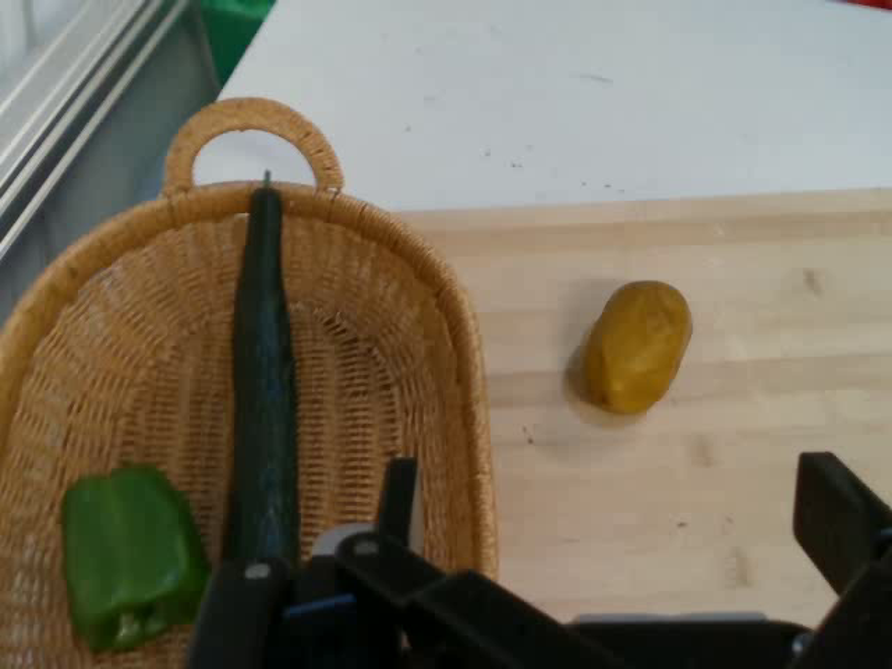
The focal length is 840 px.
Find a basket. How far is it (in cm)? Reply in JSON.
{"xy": [127, 350], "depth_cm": 52.3}
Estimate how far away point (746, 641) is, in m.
0.107
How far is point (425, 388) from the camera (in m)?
0.517
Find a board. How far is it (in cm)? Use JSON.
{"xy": [725, 475], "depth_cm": 51.6}
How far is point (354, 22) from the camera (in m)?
0.758
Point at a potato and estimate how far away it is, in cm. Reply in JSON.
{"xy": [637, 347], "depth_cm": 49.8}
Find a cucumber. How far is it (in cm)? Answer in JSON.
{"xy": [262, 392], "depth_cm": 45.5}
